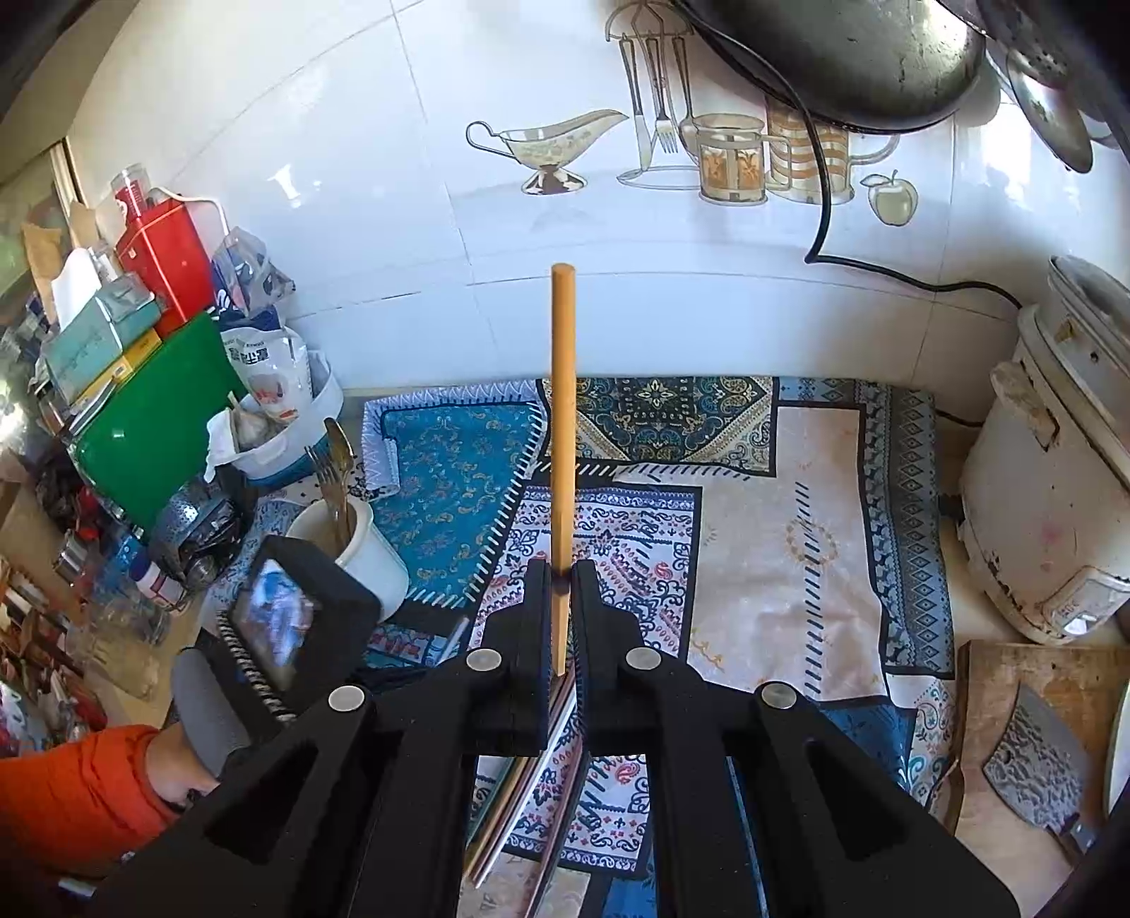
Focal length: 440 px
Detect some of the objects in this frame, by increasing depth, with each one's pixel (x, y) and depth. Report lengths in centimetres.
1. metal fork: [331, 486]; 33.6 cm
2. patchwork tablecloth: [754, 530]; 34.5 cm

